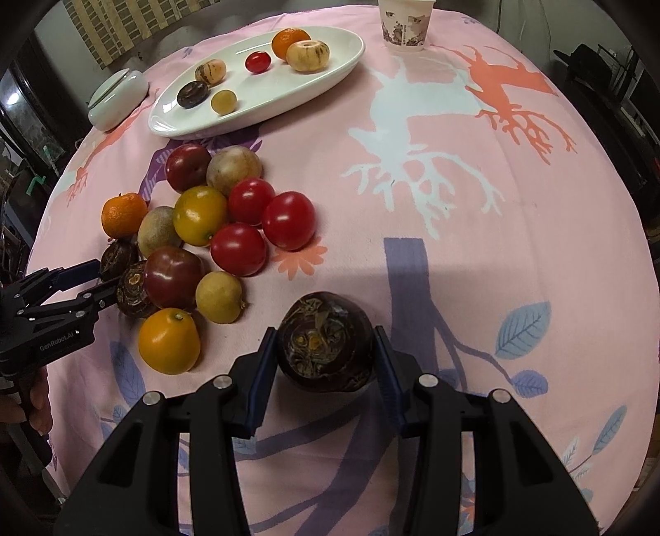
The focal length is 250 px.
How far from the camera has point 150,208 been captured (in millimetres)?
186

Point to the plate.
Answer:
(330,70)

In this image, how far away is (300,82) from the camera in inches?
8.20

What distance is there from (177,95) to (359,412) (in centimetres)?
39.2

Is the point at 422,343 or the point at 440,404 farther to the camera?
the point at 422,343

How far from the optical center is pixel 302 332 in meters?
0.105

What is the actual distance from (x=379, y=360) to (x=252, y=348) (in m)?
0.074

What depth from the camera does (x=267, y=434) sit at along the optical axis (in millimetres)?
116

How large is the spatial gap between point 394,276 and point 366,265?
1.7 cm

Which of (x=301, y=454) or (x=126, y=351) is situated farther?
(x=126, y=351)

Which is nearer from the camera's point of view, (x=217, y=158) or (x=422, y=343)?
(x=422, y=343)

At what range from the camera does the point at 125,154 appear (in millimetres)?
236

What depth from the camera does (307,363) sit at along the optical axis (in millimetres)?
100

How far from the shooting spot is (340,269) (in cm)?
14.2

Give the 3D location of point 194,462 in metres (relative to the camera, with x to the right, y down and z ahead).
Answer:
(-0.032, 0.046, 0.041)

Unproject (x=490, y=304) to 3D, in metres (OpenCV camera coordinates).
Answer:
(0.091, 0.019, 0.120)

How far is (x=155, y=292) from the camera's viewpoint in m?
0.123

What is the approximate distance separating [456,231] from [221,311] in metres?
0.141
